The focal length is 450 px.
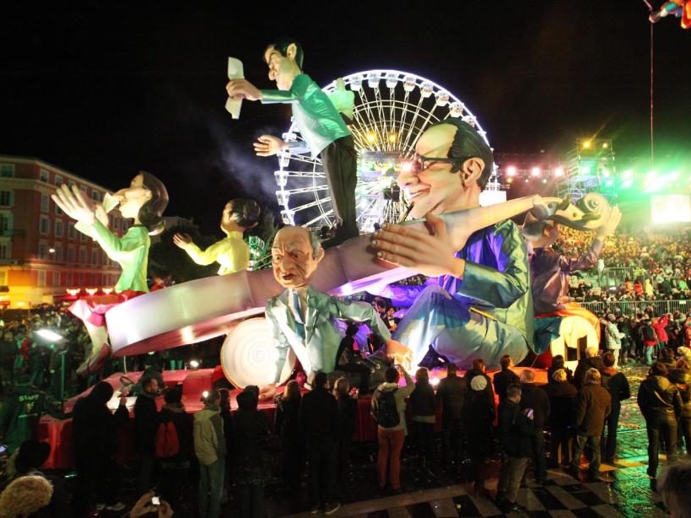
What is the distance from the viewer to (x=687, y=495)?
1223mm

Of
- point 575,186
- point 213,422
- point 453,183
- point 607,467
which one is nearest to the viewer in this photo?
point 213,422

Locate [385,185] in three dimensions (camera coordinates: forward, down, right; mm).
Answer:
(14875, -2433, 1312)

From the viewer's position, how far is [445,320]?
18.7ft

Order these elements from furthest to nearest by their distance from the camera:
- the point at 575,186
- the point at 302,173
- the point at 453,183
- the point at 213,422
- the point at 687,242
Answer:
the point at 575,186
the point at 687,242
the point at 302,173
the point at 453,183
the point at 213,422

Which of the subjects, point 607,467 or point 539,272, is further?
point 539,272

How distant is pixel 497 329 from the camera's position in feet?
19.2

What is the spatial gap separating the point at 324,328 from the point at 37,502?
3394mm

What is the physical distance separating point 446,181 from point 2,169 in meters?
41.3

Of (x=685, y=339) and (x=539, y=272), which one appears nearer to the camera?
(x=539, y=272)

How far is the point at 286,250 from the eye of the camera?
5103 millimetres

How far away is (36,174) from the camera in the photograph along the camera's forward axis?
3695 centimetres

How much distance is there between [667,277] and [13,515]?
2258 centimetres

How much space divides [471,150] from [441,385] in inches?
127

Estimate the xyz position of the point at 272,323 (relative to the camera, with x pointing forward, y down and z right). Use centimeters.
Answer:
(538, 76, -85)

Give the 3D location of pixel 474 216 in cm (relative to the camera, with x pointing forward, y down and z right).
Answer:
(573, -55, 165)

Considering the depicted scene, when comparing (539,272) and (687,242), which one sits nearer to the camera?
(539,272)

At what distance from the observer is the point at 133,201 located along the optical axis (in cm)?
649

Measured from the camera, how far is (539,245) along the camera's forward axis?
25.0ft

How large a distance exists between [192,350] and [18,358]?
5.61m

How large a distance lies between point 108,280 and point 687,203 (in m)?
52.9

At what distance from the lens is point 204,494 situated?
4.05m

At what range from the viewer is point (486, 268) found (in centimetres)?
525
